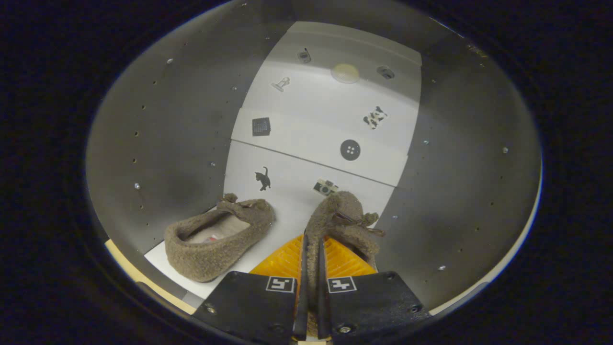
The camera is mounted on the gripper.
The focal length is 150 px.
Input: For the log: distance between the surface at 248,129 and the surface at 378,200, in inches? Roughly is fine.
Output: 11 inches
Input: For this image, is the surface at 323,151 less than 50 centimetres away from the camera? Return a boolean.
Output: true
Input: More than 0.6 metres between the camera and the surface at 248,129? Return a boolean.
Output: false
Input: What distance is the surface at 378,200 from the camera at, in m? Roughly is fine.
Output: 0.27 metres
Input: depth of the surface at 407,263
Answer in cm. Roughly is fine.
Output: 15 centimetres
